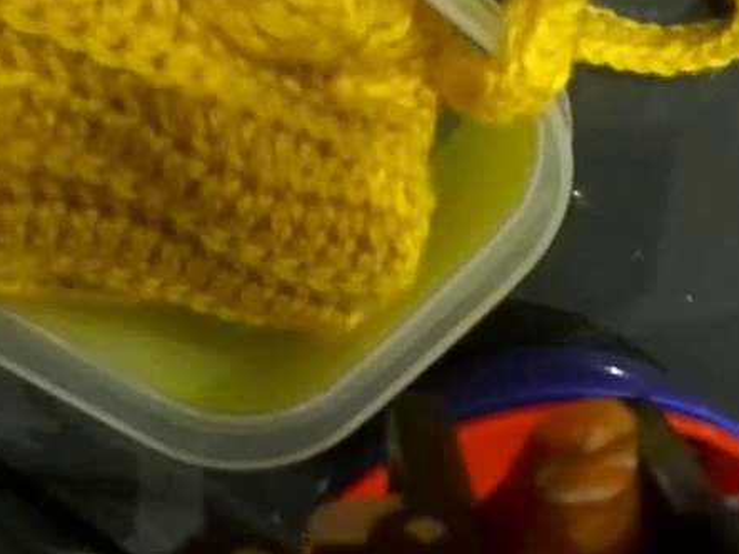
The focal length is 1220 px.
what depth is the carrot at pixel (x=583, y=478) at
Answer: The camera is 0.147 m from the carrot at pixel (x=583, y=478).
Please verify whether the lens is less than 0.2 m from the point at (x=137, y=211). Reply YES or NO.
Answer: NO.
